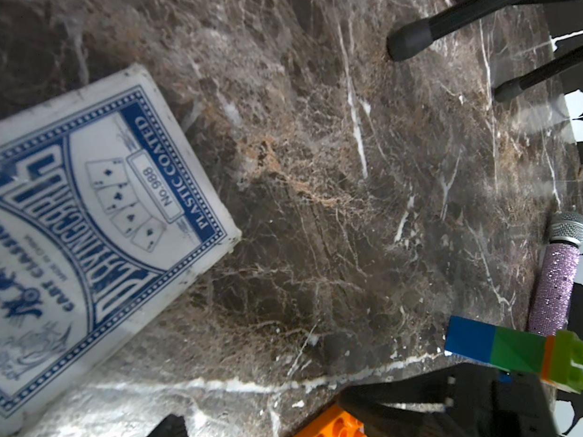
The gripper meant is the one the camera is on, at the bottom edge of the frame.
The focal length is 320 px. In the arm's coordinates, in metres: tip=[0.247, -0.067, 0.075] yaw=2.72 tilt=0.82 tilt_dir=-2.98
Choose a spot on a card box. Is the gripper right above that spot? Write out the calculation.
Card box: at (27, 246)
Going straight down, the gripper lands at: (205, 361)
Error right in the picture ≈ -0.059 m
Error up in the picture ≈ 0.051 m
Picture right, in the arm's axes = (cos(yaw), sin(yaw)) = (cos(2.72), sin(2.72)) = (-0.912, 0.409)
Picture up, in the arm's axes = (-sin(yaw), cos(yaw)) = (-0.409, -0.912)
Move = error right × picture right + error up × picture up = -0.059 × (-0.912, 0.409) + 0.051 × (-0.409, -0.912) = (0.033, -0.071) m
Goal = tip + move = (0.247, -0.067) + (0.033, -0.071) = (0.280, -0.138) m
Length of the move = √(0.033² + (-0.071)²) = 0.078 m
Lined up (within 0.02 m)? 0.078 ≥ 0.02, so no
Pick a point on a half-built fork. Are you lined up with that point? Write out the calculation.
Half-built fork: at (511, 349)
Going straight down, the gripper lands at: (205, 361)
Error right in the picture ≈ 0.240 m
Error up in the picture ≈ -0.039 m (as if seen from straight overhead; perspective puts the point's pixel above the landing spot)
Picture right, in the arm's axes = (cos(yaw), sin(yaw)) = (cos(2.72), sin(2.72)) = (-0.912, 0.409)
Picture up, in the arm's axes = (-sin(yaw), cos(yaw)) = (-0.409, -0.912)
Move = error right × picture right + error up × picture up = 0.240 × (-0.912, 0.409) + (-0.039) × (-0.409, -0.912) = (-0.203, 0.134) m
Goal = tip + move = (0.247, -0.067) + (-0.203, 0.134) = (0.044, 0.067) m
Length of the move = √((-0.203)² + 0.134²) = 0.243 m
Lined up (within 0.02 m)? 0.243 ≥ 0.02, so no
